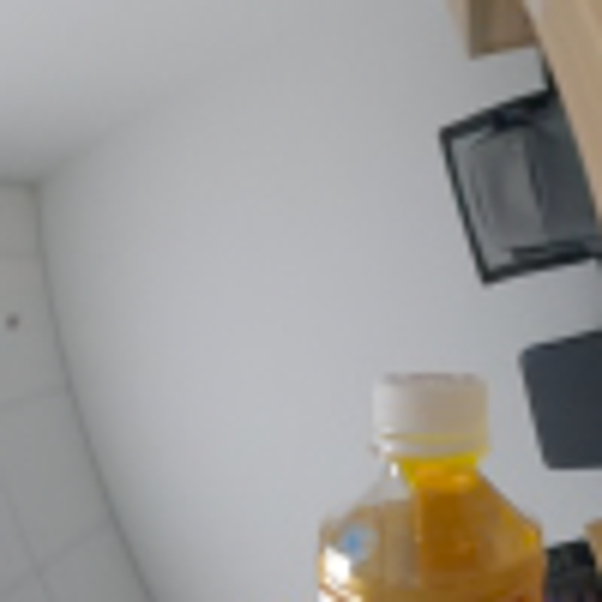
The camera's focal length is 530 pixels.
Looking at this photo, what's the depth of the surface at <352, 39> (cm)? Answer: Around 159 cm
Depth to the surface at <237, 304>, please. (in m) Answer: Around 1.73 m
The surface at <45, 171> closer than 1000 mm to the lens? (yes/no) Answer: No
